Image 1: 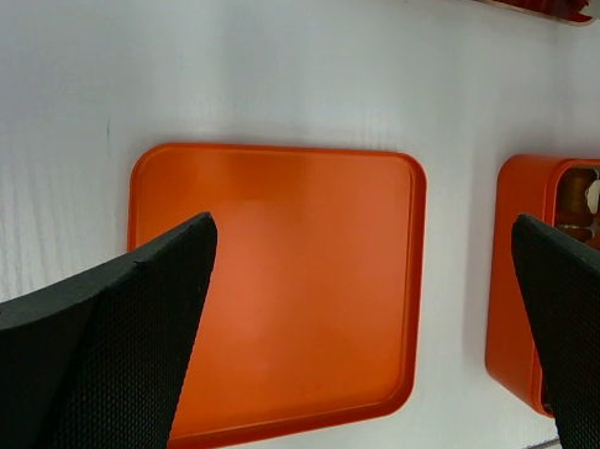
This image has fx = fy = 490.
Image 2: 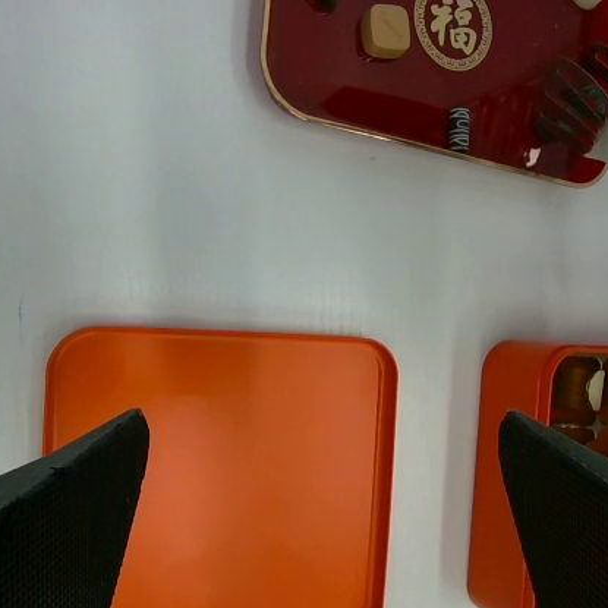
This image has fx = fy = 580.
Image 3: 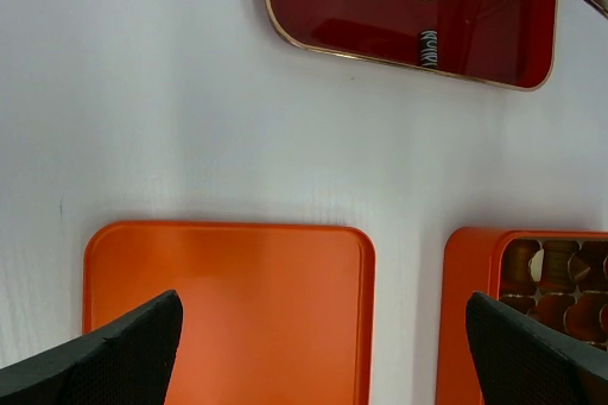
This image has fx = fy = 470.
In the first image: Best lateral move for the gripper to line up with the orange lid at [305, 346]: left.
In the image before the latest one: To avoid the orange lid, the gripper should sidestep right.
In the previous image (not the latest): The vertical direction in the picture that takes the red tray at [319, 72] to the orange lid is down.
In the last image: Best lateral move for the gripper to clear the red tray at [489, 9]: left.
